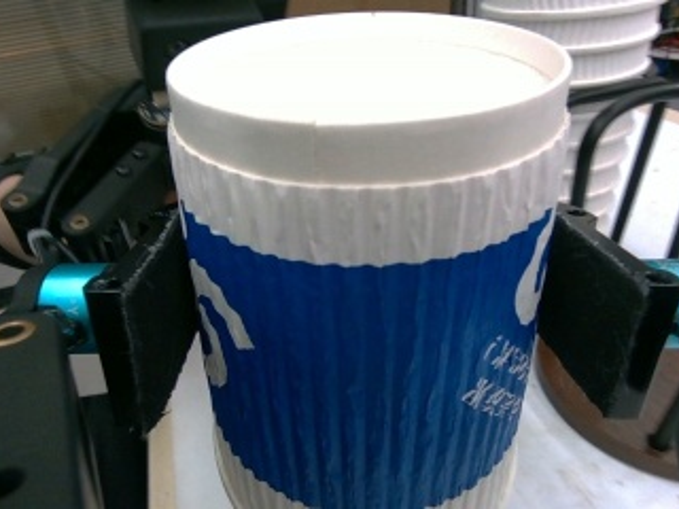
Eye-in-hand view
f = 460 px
> How far back from the lens is pixel column 461, row 204? Reply in plain English.
Pixel column 461, row 204 has a depth from the camera of 6 centimetres.
> Tell me the distance between the camera and pixel column 607, row 187. Reply in plain English.
The distance between the lens and pixel column 607, row 187 is 24 centimetres.
> Camera-to-pixel column 506, row 310 range? Reply in plain English.
Looking through the camera, pixel column 506, row 310 is about 7 centimetres away.
> Of pixel column 669, row 416 and pixel column 663, row 251, is the latter farther from the camera?
Yes.
> In three-dimensional space, how far apart are pixel column 663, row 251 and pixel column 669, row 416? Reply in plain English.
Measured in 3D, the distance from pixel column 663, row 251 to pixel column 669, row 416 is 16 centimetres.
> For this image, determine the depth of pixel column 601, row 463. Reply in plain English.
Along the camera's viewing axis, pixel column 601, row 463 is 20 centimetres out.
